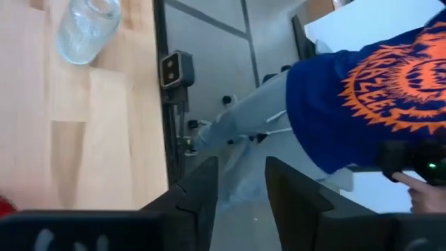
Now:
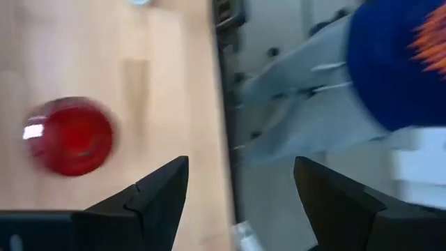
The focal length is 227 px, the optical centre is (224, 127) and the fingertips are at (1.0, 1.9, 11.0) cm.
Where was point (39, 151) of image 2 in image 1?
out of view
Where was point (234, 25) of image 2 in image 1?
[180, 86]
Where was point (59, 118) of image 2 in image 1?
out of view
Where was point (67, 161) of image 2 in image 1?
out of view
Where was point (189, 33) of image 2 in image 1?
[132, 92]
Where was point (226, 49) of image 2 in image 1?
[171, 108]
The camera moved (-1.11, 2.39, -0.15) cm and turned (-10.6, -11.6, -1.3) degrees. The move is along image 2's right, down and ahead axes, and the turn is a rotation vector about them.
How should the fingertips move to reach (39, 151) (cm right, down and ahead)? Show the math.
Match in image 1: out of view, so can't triangulate
Depth ~ 12.7 cm
Right of the camera ~ -10.5 cm
Down from the camera ~ 1.4 cm
Offset = (right, down, depth) - fingertips = (-10.5, 1.4, 12.7) - (1.0, 1.9, 11.0) = (-11.5, -0.5, 1.7) cm
Between the fingers? no
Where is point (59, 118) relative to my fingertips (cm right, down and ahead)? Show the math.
Match in image 1: out of view, so can't triangulate
Depth ~ 12.9 cm
Right of the camera = (x - centre x) * depth / focal length = (59 - 224) * 12.9 / 227 = -9.4 cm
Down from the camera = (y - centre y) * depth / focal length = (118 - 127) * 12.9 / 227 = -0.5 cm
Offset = (right, down, depth) - fingertips = (-9.4, -0.5, 12.9) - (1.0, 1.9, 11.0) = (-10.4, -2.4, 1.9) cm
Between the fingers? no
